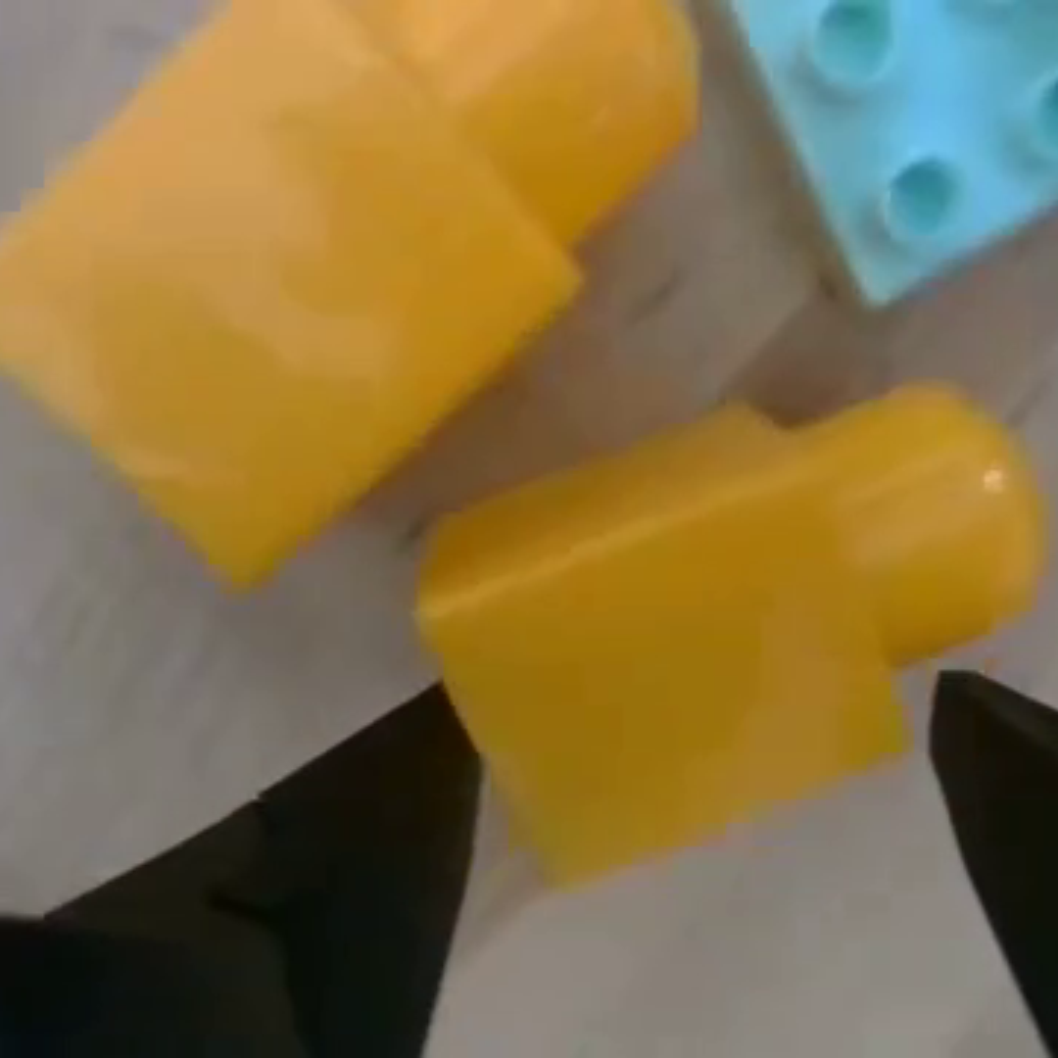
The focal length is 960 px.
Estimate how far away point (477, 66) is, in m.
0.074
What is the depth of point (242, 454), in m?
0.078
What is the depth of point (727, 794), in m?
0.092
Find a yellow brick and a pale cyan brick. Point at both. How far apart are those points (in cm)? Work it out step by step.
Yellow brick: pixel (712, 618), depth ≈ 8.6 cm
Pale cyan brick: pixel (933, 119), depth ≈ 10.0 cm
Offset in the image plane ≈ 5.7 cm
Depth offset = 10.0 − 8.6 = 1.4 cm
Total distance = √(offset in the image plane² + depth offset²) = √(5.7² + 1.4²) = 5.9 cm
